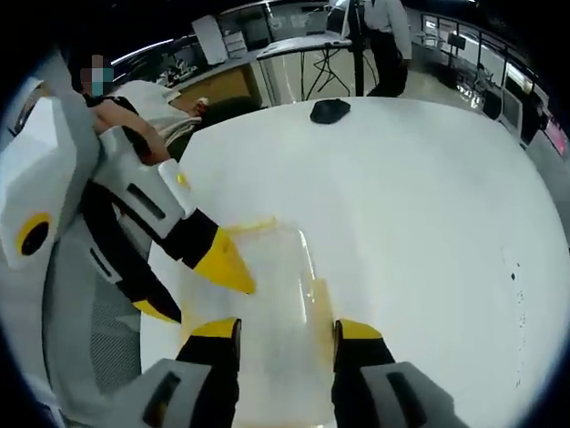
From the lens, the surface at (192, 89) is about 124.4 cm away.
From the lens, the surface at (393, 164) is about 26.8 cm away.
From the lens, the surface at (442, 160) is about 25.6 cm away.
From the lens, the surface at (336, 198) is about 25.3 cm away.
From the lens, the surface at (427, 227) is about 20.2 cm away.
